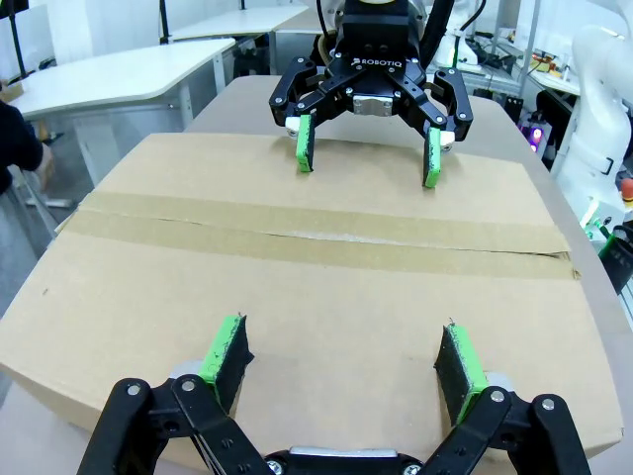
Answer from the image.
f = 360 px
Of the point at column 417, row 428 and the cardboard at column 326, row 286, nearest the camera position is the point at column 417, row 428.
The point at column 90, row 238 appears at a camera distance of 208 millimeters.
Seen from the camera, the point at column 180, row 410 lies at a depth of 88 millimeters.
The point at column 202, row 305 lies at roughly 175 millimeters from the camera.
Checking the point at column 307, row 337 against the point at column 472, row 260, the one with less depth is the point at column 307, row 337.
